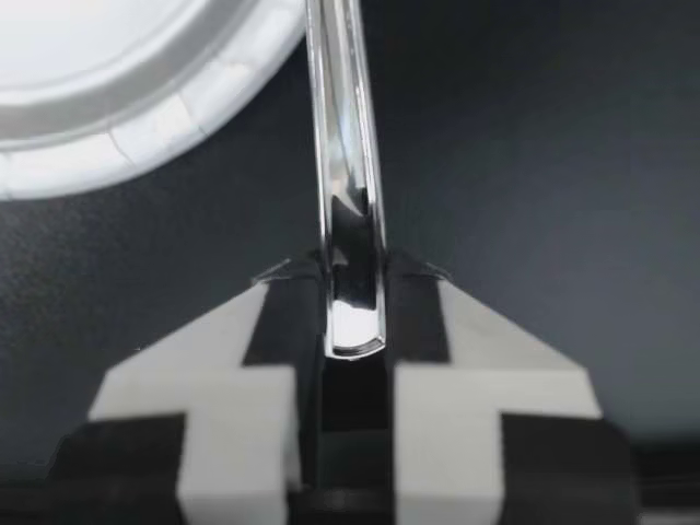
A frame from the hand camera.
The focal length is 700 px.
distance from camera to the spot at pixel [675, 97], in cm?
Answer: 21.5 cm
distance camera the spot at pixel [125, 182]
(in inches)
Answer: 9.3 in
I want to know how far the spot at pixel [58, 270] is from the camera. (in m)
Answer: 0.251 m
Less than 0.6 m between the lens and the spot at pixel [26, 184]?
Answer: yes
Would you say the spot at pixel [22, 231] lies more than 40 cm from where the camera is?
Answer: no
